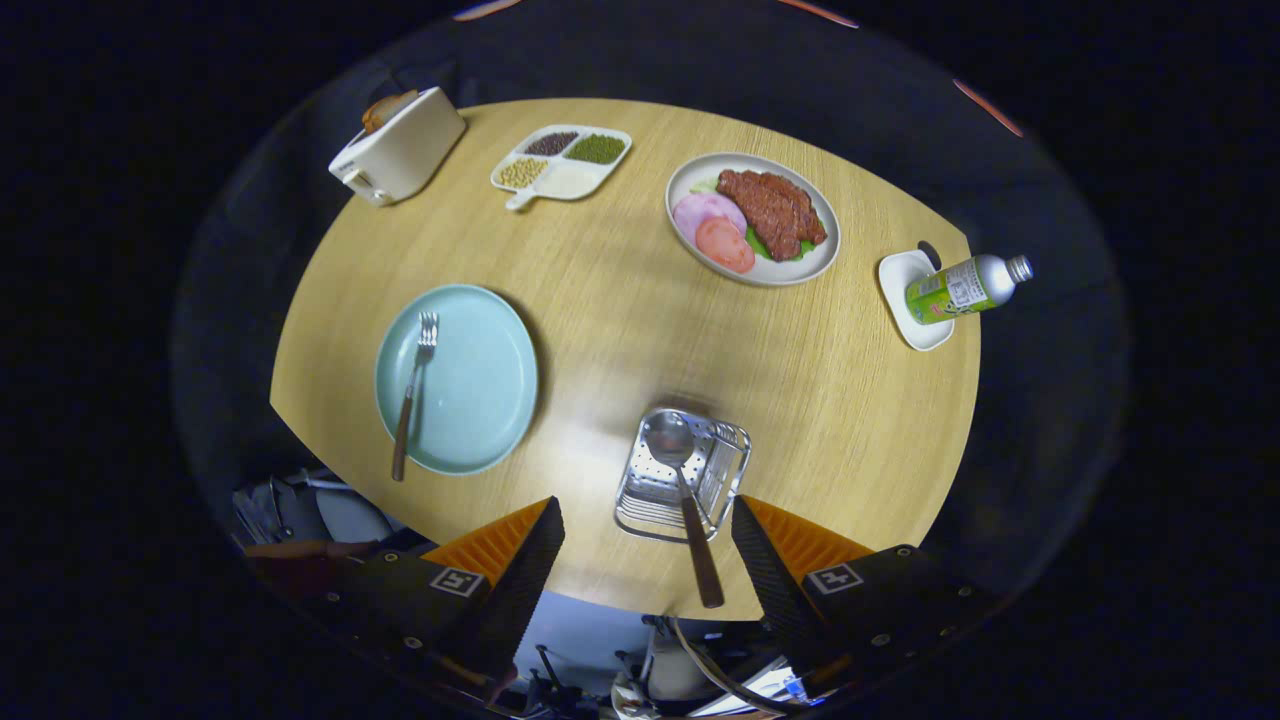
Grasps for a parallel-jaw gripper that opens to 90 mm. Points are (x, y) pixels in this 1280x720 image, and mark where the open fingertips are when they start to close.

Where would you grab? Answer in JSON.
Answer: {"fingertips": [[681, 600], [713, 517]]}

